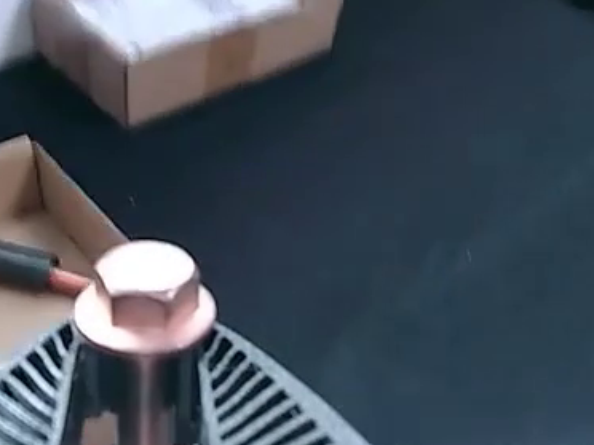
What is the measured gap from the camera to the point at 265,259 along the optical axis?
397 millimetres

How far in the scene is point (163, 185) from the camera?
1.386 feet

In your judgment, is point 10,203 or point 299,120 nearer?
point 10,203

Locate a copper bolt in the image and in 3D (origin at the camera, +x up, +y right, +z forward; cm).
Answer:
(147,297), at (-1.1, -2.1, 10.0)

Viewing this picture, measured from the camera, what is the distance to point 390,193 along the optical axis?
46.0 centimetres

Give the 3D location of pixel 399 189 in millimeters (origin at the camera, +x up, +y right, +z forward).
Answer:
(21, 63, 465)

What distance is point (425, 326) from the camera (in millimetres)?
386

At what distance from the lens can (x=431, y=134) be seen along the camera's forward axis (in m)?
0.52

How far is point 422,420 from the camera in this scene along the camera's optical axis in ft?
1.13

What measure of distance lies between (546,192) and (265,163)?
0.18 m

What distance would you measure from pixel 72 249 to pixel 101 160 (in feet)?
0.29

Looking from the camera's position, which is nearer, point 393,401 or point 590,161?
point 393,401

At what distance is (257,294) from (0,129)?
7.73 inches

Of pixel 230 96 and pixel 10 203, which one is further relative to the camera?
pixel 230 96

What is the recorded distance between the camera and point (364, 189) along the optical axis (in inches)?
18.03

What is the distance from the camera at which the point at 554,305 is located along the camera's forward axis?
0.42 m

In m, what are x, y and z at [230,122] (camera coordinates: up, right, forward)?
(0.068, -0.044, 0.484)

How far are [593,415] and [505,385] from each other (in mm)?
41
